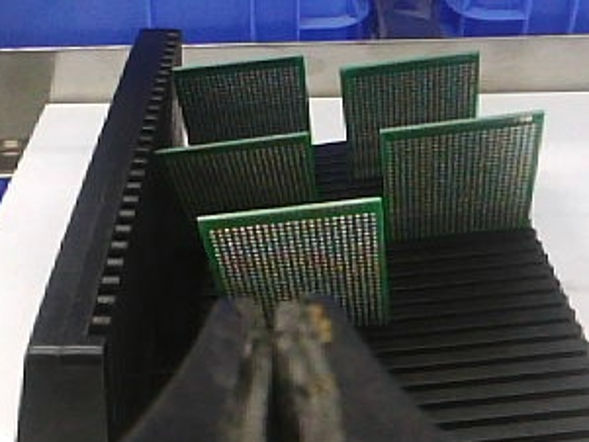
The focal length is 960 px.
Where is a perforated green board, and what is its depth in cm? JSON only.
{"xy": [274, 255], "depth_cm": 32.3}
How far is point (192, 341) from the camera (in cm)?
36.2
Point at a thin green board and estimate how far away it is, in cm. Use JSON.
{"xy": [460, 176], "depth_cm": 37.5}
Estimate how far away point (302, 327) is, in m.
0.103
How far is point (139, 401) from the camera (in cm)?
28.3
